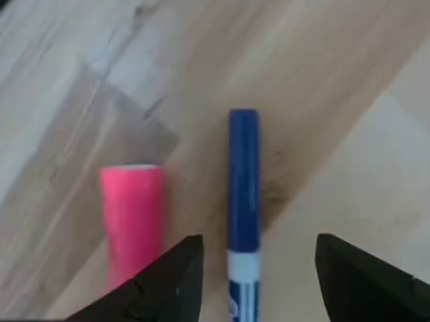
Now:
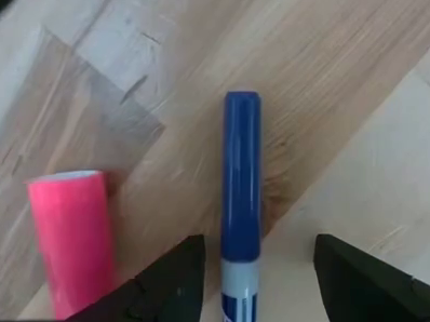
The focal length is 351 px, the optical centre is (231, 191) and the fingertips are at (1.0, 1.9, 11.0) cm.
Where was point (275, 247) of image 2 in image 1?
[275, 240]
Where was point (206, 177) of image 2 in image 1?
[215, 181]
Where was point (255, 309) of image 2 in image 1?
[257, 295]
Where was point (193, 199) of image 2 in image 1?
[204, 199]
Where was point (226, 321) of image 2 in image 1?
[232, 304]
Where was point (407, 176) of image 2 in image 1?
[383, 182]
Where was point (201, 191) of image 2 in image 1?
[210, 193]
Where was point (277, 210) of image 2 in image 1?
[275, 209]
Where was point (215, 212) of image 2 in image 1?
[222, 210]
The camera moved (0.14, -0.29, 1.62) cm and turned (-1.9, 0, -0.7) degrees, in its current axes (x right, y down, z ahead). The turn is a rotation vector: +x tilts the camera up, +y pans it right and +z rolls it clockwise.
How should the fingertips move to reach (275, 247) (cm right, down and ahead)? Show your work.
In image 1: (275, 240)
Lens distortion: small
Without the rotation = (275, 240) rotated by (1.9, 0, 0.7) degrees = (274, 229)
Parallax in y = 229 - 247 = -18 px
Pixels from centre = 229 - 191 = 38 px
Depth = (focal length * move down - pixels from centre * move ahead) / parallax = (351 * (-0.29) - 38 * 1.62) / (-18) = (-101.79 - 61.56) / (-18) = -163.35 / (-18) = 9.1 cm
Right of the camera = (x - centre x) * depth / focal length = (275 - 231) * 9.1 / 351 = 1.1 cm
Down from the camera = (y - centre y) * depth / focal length = (247 - 191) * 9.1 / 351 = 1.5 cm
From the fingertips = (right, down, depth) - fingertips = (1.1, 1.5, 9.1) - (1.0, 1.9, 11.0) = (0.1, -0.4, -1.9) cm
Between the fingers? maybe
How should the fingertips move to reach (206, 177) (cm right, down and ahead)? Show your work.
In image 1: (215, 181)
Lens distortion: small
Without the rotation = (215, 181) rotated by (1.9, 0, 0.7) degrees = (215, 169)
Parallax in x = 215 - 206 = 9 px, too small to triangulate
Depth ~ 9.1 cm
Right of the camera = (x - centre x) * depth / focal length = (206 - 231) * 9.1 / 351 = -0.6 cm
Down from the camera = (y - centre y) * depth / focal length = (177 - 191) * 9.1 / 351 = -0.4 cm
From the fingertips = (right, down, depth) - fingertips = (-0.6, -0.4, 9.1) - (1.0, 1.9, 11.0) = (-1.6, -2.3, -1.9) cm
Between the fingers? no
